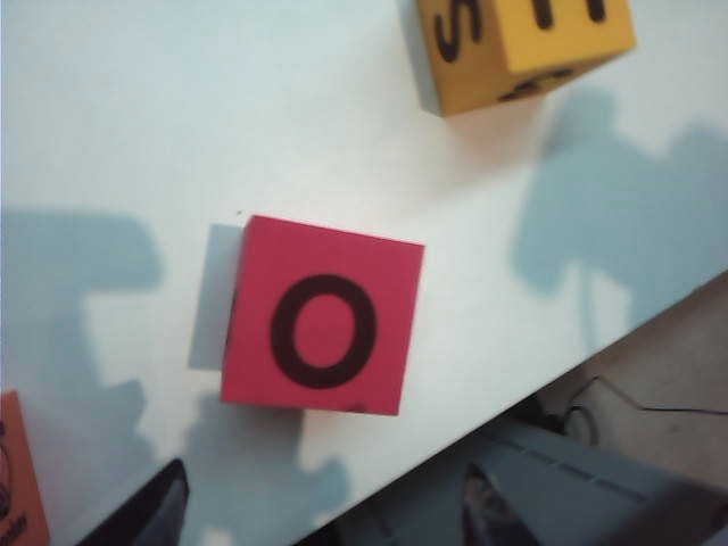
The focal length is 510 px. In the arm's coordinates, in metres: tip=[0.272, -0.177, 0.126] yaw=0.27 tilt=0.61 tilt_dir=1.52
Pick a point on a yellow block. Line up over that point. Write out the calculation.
Yellow block: at (496, 51)
Going straight down, the gripper lands at: (300, 420)
Offset right in the image ~ 0.057 m
Offset up in the image ~ 0.114 m
Image right, in the arm's axes = (cos(yaw), sin(yaw)) = (cos(0.27), sin(0.27)) = (0.964, 0.267)
Image up, in the arm's axes = (-sin(yaw), cos(yaw)) = (-0.267, 0.964)
Move = offset right * image right + offset up * image up = 0.057 * (0.964, 0.267) + 0.114 * (-0.267, 0.964) = (0.025, 0.125) m
New position = tip + move = (0.272, -0.177) + (0.025, 0.125) = (0.297, -0.052) m
Distance to move = sqrt(0.025**2 + 0.125**2) = 0.127 m
Lined up before the move (within 0.02 m)? 0.127 >= 0.02, so no
